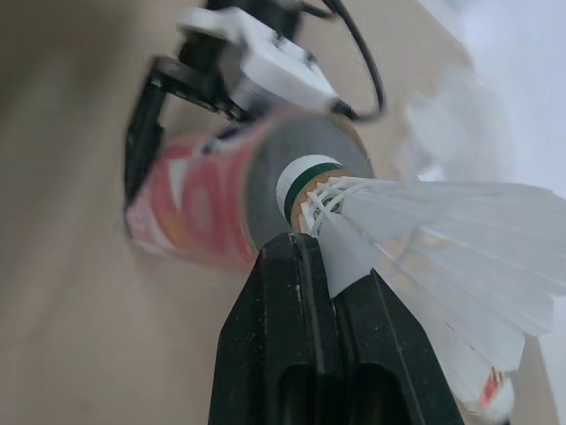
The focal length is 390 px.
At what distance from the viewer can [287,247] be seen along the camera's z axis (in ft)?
0.25

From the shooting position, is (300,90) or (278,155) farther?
(300,90)

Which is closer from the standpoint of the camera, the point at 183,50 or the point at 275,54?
the point at 275,54

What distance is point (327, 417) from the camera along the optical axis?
0.194ft

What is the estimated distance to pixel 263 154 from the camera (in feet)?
0.42

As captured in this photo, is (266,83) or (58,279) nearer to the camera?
(266,83)

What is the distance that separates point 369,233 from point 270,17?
168 mm

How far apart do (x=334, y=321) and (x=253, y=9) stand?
0.629 feet

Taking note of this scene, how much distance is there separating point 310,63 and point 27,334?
7.72 inches

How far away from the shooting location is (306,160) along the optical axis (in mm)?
124

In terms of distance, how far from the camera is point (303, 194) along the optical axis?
4.35 inches

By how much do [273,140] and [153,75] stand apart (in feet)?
0.36

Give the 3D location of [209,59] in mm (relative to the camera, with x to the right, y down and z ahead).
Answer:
(-39, -81, 202)

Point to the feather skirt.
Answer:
[430, 227]

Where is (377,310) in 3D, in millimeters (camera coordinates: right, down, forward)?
(16, 16, 65)

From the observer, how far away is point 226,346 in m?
0.06

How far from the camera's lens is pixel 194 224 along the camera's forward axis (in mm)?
167

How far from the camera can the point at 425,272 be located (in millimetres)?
95
